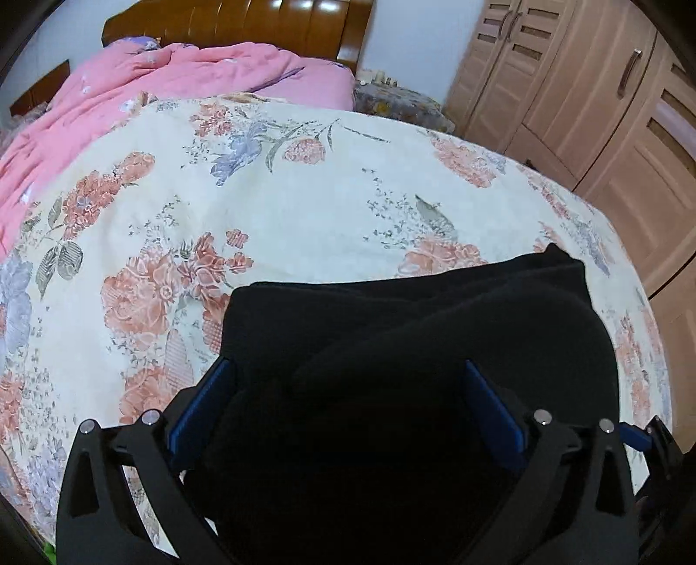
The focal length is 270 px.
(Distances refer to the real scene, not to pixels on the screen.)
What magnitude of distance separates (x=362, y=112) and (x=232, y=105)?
103.1cm

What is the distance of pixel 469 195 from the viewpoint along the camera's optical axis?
0.876ft

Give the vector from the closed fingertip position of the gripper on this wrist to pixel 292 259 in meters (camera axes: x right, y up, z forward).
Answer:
(-0.036, 0.053, 0.047)

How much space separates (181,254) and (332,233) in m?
0.112

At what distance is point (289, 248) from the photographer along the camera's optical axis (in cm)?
18.3

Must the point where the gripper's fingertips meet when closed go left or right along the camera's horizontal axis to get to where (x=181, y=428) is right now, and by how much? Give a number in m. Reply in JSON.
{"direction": "left", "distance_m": 0.047}

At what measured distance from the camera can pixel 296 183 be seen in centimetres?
22.1

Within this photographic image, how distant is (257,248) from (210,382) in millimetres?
113

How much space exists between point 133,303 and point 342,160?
227mm

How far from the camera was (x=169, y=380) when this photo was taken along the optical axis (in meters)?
0.123

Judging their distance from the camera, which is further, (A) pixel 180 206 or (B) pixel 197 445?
(A) pixel 180 206

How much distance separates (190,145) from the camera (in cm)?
24.2

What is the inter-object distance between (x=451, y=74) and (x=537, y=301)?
1756mm

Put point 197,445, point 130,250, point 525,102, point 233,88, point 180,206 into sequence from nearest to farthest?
point 197,445 → point 130,250 → point 180,206 → point 233,88 → point 525,102

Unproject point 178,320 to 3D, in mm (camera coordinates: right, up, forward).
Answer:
(-104, -21, 141)

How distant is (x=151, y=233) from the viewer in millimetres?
169

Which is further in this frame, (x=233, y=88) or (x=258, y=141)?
(x=233, y=88)

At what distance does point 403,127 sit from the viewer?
330 millimetres

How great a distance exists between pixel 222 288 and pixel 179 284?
0.032 m

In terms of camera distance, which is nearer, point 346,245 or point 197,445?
point 197,445

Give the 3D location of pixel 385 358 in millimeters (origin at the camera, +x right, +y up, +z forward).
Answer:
(15, -28, 101)

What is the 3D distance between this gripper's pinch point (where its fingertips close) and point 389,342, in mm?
33

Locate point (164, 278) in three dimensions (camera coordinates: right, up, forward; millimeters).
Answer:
(-124, 6, 152)

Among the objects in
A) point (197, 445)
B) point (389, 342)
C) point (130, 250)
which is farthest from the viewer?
point (130, 250)

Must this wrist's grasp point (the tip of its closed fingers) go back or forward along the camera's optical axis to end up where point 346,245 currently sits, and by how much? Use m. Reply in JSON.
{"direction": "forward", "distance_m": 0.062}

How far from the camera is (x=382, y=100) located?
106.8cm

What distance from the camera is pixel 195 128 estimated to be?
0.857 ft
